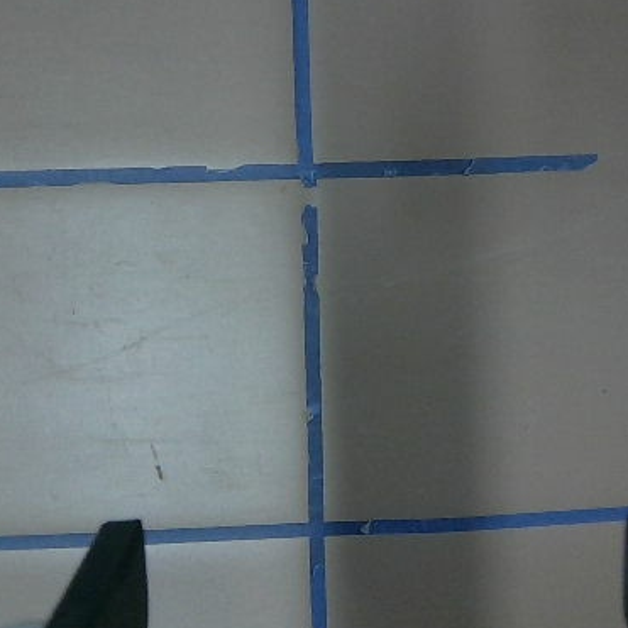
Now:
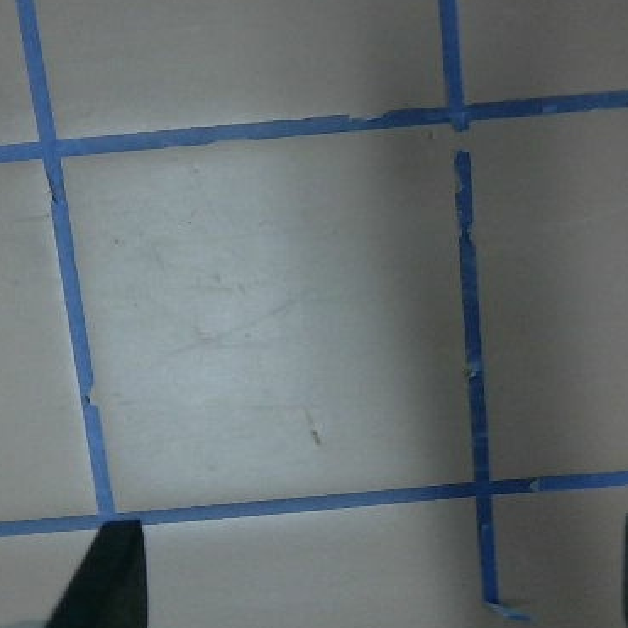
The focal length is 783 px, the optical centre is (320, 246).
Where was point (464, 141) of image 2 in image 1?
[312, 196]
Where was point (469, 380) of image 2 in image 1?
[308, 423]
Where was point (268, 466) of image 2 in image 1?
[112, 498]
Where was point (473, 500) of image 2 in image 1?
[306, 540]
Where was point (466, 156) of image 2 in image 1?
[313, 211]
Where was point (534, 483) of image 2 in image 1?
[365, 526]
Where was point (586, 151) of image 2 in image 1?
[422, 214]
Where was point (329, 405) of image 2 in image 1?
[174, 441]
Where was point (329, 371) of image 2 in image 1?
[176, 408]
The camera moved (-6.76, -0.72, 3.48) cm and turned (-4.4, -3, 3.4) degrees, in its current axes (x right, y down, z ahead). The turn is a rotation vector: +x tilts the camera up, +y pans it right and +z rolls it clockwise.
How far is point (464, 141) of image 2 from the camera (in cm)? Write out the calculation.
In image 1: (312, 196)
Lens distortion: small
Without the rotation = (312, 196) rotated by (4.4, 3, -3.4) degrees = (348, 135)
Shift in x = 348 - 464 = -116 px
Pixels from centre = 348 - 320 = 28 px
Depth = (focal length * move right - pixels from centre * move ahead) / shift = (783 * (-6.76) - 28 * 3.48) / (-116) = (-5293.08 - 97.44) / (-116) = -5390.52 / (-116) = 46.5 cm
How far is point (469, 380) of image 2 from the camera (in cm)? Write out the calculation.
In image 1: (308, 423)
Lens distortion: small
Without the rotation = (308, 423) rotated by (4.4, 3, -3.4) degrees = (358, 360)
Shift in x = 358 - 469 = -111 px
Pixels from centre = 358 - 320 = 38 px
Depth = (focal length * move right - pixels from centre * move ahead) / shift = (783 * (-6.76) - 38 * 3.48) / (-111) = (-5293.08 - 132.24) / (-111) = -5425.32 / (-111) = 48.9 cm
